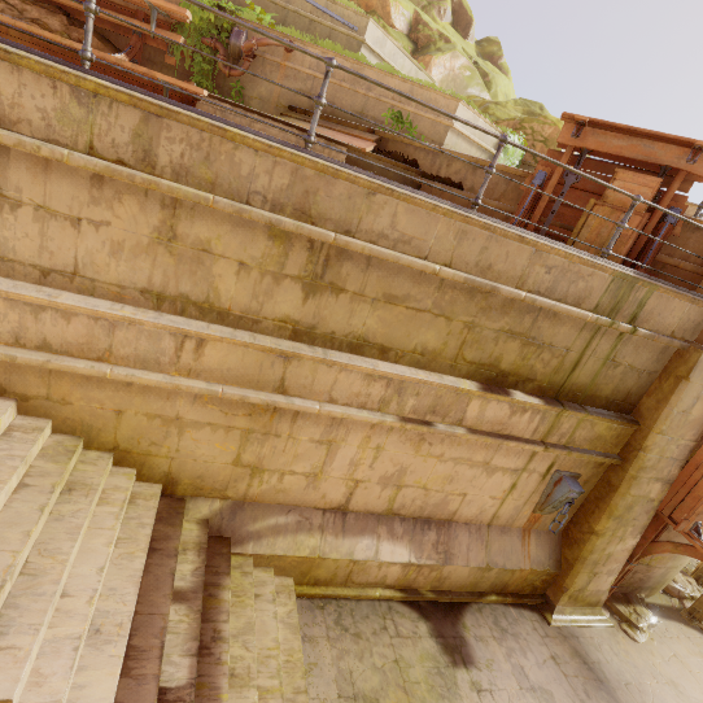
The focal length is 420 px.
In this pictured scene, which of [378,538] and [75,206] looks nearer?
[75,206]

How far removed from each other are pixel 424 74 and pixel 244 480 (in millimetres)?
14902

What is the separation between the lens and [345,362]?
5268 millimetres

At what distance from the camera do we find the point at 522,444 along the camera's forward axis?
656 centimetres

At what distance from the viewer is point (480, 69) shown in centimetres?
1989

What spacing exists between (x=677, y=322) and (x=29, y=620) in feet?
28.6

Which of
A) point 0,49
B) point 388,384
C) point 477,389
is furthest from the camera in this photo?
point 477,389

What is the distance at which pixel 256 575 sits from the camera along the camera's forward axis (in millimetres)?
5872

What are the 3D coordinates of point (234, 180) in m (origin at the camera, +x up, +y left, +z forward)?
(1.79, 1.24, 4.25)

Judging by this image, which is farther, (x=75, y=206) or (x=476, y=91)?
(x=476, y=91)

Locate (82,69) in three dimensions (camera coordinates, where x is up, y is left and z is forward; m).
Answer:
(2.56, 2.44, 3.59)

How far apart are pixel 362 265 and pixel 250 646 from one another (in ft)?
15.4

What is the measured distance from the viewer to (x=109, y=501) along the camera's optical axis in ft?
15.4

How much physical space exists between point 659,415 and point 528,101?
1618 centimetres

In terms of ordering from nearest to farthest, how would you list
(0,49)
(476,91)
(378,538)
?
(0,49) → (378,538) → (476,91)

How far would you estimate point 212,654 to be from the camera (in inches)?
174

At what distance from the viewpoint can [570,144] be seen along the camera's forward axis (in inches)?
288

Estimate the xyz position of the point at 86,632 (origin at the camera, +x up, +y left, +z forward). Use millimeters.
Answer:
(-2508, 2379, 3593)

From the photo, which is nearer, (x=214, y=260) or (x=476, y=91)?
(x=214, y=260)

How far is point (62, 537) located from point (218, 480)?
2.01 meters

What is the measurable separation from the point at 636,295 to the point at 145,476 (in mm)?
7290

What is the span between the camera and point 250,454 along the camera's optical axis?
18.4ft

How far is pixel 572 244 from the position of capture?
7.04 metres
